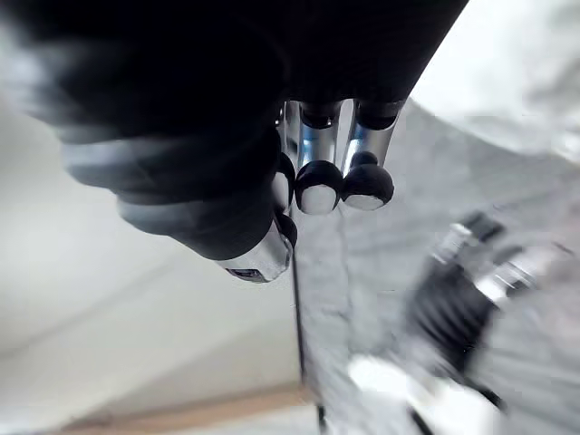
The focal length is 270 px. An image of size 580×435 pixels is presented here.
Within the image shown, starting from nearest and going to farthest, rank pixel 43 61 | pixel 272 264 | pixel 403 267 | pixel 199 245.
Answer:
pixel 43 61
pixel 199 245
pixel 272 264
pixel 403 267

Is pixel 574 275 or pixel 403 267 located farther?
pixel 403 267

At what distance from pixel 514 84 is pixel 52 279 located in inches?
89.14

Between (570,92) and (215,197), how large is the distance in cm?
26.9

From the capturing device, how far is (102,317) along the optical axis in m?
1.78

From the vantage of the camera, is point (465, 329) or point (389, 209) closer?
point (465, 329)

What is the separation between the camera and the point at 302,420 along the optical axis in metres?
1.86

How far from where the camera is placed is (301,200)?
4.49 inches

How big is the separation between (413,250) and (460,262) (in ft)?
2.77

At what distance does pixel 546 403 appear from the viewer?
59.4 centimetres

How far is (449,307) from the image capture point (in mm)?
232

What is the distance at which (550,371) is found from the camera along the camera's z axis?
58.9cm

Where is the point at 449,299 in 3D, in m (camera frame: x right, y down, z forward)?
(0.143, 0.061, 0.233)

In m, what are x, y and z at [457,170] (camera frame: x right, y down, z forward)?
(0.524, -0.173, 0.818)

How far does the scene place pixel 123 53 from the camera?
0.04 meters

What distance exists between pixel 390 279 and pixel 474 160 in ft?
1.88

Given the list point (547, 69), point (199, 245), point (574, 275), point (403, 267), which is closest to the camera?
point (199, 245)

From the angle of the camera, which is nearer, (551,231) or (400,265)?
(551,231)

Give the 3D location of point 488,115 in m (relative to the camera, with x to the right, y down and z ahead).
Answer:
(0.179, -0.098, 0.235)

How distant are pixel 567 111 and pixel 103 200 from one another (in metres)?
2.18

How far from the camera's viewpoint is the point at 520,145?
251 millimetres

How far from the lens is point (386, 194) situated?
112 millimetres

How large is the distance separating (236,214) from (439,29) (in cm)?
6.8
